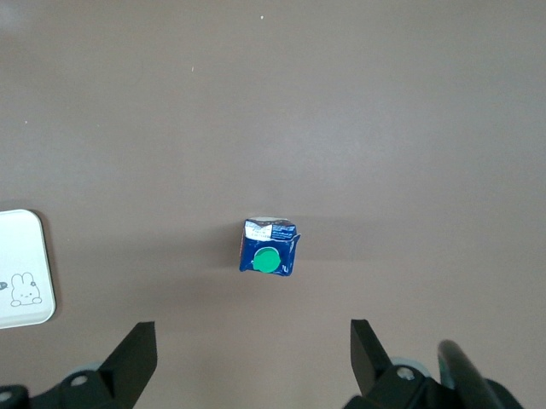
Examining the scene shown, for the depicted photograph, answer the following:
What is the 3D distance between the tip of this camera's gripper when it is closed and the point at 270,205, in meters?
0.457

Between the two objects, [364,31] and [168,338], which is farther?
[168,338]

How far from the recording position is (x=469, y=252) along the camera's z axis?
61.8cm

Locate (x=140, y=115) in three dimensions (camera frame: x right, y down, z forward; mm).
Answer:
(-249, -168, 608)

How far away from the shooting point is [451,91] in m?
0.598

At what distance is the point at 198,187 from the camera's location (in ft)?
2.021

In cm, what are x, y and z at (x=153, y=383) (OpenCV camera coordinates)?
(-24.0, 35.1, 64.4)

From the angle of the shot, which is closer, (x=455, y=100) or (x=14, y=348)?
(x=455, y=100)

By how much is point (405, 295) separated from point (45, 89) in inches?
30.62

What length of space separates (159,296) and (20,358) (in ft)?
1.000

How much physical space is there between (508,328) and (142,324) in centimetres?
72.2

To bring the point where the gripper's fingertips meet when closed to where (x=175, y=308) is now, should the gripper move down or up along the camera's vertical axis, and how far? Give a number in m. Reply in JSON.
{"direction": "down", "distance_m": 0.137}

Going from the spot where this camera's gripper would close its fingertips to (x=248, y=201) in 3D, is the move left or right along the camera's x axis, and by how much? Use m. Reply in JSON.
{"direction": "left", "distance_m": 0.038}

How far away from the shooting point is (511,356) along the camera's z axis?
0.632m

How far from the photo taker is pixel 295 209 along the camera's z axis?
617 mm

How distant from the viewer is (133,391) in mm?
127

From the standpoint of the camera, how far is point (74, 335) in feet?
2.096

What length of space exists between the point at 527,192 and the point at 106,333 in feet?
2.775

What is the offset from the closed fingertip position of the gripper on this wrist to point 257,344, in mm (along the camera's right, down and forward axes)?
(-24, 209, 472)

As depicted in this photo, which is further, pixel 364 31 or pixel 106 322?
pixel 106 322

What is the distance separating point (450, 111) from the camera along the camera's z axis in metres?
0.600

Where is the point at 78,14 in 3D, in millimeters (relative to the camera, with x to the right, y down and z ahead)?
(-359, -350, 596)

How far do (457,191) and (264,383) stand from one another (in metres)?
0.521

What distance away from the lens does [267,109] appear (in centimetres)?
60.4

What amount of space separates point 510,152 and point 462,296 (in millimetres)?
283
